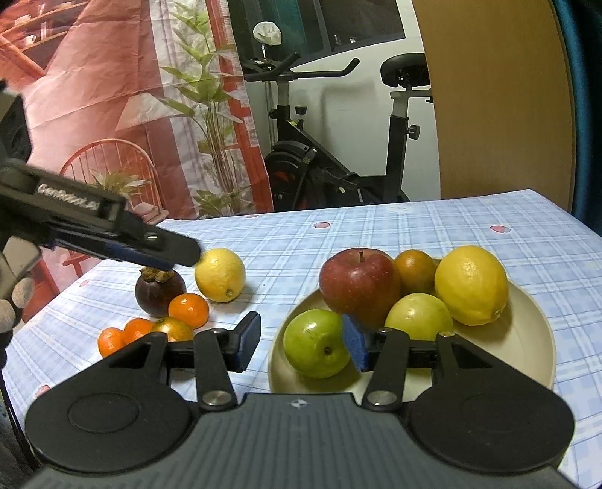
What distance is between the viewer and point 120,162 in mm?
840

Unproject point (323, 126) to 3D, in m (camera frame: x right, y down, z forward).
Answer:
(0.135, -0.659, 1.432)

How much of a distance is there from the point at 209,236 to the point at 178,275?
8.65 inches

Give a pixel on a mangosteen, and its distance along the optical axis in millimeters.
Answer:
[160, 290], 269 millimeters

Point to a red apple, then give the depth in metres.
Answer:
(359,286), 0.184 metres

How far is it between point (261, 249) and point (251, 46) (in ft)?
5.68

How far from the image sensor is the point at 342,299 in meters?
0.19

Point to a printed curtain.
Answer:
(113, 94)

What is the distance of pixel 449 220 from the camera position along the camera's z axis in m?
0.37

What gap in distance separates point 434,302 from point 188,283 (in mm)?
305

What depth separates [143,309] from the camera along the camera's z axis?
10.88 inches

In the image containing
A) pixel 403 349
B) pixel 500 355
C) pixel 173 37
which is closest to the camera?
pixel 403 349

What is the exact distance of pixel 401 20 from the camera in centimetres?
86.3

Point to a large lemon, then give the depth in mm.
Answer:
[470,284], 166 mm

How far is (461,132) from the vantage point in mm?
475

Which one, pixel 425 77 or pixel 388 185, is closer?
pixel 425 77

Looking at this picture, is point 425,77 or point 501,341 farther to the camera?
point 425,77

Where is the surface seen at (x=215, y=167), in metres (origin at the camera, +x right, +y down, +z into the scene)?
(-0.352, -0.338, 1.123)

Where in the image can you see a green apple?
(316, 342)

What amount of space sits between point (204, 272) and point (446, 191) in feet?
1.78

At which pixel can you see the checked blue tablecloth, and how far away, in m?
(414, 226), 0.377 m

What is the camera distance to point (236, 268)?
28.4 cm

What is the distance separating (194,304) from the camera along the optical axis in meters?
0.25
